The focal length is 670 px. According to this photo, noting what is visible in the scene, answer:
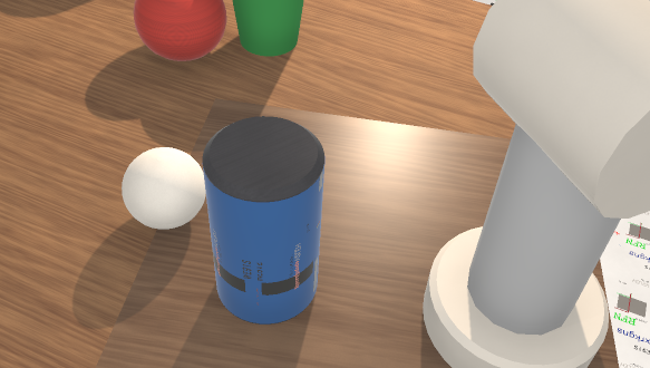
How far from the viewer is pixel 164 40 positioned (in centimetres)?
57.4

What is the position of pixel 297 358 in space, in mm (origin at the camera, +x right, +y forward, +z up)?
(-17, 411, -106)

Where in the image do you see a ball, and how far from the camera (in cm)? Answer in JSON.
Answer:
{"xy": [164, 187], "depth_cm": 43.8}

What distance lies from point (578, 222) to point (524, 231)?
2.8cm

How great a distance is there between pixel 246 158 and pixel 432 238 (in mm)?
181

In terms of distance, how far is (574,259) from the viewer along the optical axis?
1.107 ft

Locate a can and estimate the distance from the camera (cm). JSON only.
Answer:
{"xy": [264, 216], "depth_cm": 34.9}

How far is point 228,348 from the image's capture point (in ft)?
1.357

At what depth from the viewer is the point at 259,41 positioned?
0.617 m

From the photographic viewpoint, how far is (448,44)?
2.160 feet

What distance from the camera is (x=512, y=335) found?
1.272 ft

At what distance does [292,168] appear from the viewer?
351 mm

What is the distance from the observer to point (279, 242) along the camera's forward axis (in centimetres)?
36.6

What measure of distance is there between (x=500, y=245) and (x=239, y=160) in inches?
5.77

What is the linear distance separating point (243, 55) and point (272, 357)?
0.318 meters

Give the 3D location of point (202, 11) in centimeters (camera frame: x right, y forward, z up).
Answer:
(-10.5, 57.1, 14.8)
